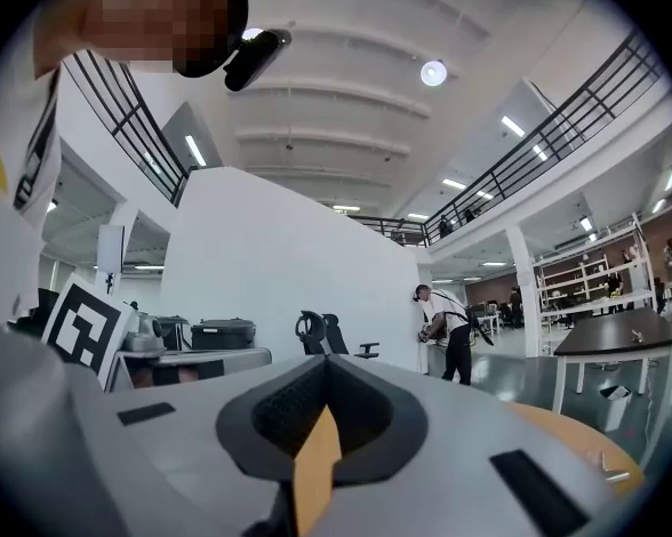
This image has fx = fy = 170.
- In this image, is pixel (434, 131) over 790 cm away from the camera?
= No.
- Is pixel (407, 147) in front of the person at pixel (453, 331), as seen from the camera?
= No.
